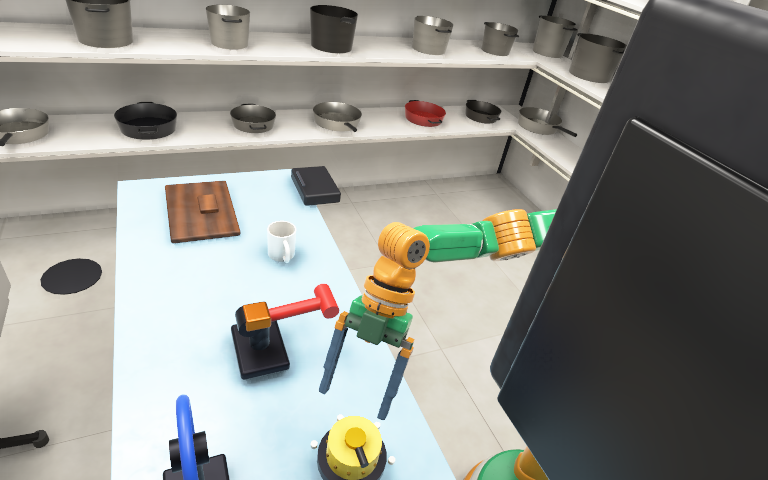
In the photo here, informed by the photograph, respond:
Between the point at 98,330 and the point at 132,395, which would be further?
the point at 98,330

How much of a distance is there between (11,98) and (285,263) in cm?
177.0

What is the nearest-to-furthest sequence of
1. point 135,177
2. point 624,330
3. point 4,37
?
point 624,330 → point 4,37 → point 135,177

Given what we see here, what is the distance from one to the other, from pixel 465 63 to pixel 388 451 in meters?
2.078

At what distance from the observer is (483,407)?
1931 millimetres

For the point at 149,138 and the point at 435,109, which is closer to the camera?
the point at 149,138

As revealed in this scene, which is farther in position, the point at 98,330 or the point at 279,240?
the point at 98,330

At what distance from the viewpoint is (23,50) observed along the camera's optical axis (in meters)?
1.738

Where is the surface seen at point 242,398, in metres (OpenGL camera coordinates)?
(-0.278, -0.312, -0.944)

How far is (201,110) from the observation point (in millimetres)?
2476

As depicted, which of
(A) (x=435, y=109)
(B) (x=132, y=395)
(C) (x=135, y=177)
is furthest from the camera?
(A) (x=435, y=109)

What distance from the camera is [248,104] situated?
2487 mm

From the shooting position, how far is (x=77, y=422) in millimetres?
1650

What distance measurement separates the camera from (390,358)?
1074mm

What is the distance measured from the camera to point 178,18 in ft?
7.179

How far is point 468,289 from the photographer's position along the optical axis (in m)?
2.492

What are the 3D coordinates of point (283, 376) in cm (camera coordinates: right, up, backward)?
(-20.9, -28.4, -99.7)

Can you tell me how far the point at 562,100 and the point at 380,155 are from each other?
3.834 feet

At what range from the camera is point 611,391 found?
35.0cm

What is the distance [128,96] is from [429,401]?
1978mm

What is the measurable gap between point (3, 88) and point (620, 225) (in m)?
2.622

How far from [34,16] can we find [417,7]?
5.784 ft

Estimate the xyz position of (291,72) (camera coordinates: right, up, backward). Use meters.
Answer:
(-0.489, 0.885, -2.535)
